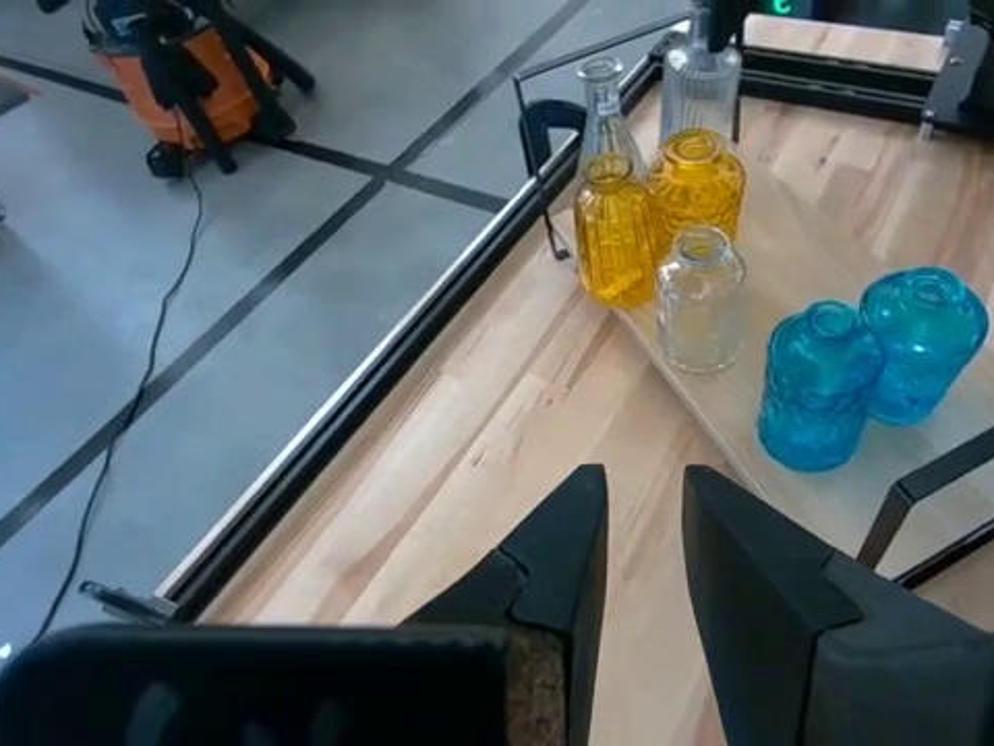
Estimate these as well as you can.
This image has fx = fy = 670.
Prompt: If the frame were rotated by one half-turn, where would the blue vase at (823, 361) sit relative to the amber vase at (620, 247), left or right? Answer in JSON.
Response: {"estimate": "left"}

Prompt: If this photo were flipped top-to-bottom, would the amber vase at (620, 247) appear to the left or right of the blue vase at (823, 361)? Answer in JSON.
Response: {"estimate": "left"}

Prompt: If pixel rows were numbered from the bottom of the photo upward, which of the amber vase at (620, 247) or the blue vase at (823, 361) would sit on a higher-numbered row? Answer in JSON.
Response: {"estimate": "the amber vase"}

